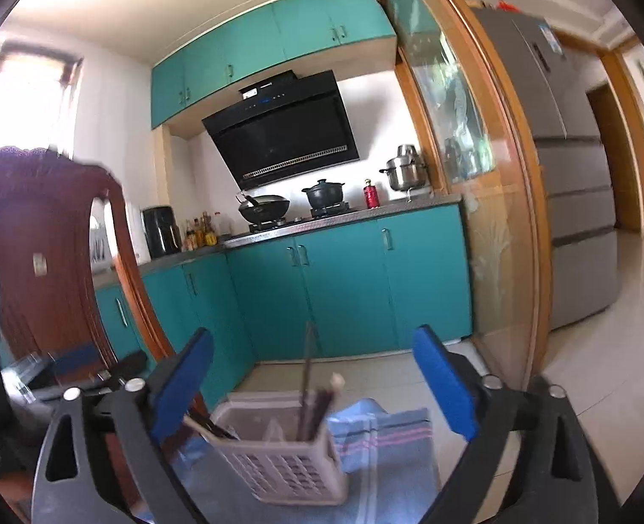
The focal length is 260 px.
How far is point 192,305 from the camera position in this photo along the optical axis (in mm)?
1079

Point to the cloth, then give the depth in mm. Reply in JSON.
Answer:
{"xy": [387, 462], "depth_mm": 283}

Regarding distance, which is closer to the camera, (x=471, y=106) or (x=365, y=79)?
(x=471, y=106)

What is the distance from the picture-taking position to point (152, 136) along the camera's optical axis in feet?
4.770

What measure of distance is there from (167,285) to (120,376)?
3.194 ft

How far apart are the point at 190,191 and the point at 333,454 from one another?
2.051m

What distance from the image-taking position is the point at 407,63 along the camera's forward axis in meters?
1.244

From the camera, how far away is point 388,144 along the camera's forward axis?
1607mm

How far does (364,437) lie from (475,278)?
41.83 inches

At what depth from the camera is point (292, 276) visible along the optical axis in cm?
135.9

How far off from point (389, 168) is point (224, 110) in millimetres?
1101

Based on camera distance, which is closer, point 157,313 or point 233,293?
point 157,313

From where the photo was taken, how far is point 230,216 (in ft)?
6.206

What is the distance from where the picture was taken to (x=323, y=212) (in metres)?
1.476

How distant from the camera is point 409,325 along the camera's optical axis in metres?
1.284

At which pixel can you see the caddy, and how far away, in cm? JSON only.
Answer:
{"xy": [277, 453], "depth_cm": 22.0}

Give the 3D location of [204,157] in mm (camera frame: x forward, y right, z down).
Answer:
(1866, -959, -849)

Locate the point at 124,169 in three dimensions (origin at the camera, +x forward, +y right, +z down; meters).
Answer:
(1.212, -1.225, -0.573)

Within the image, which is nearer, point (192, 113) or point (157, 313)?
point (157, 313)
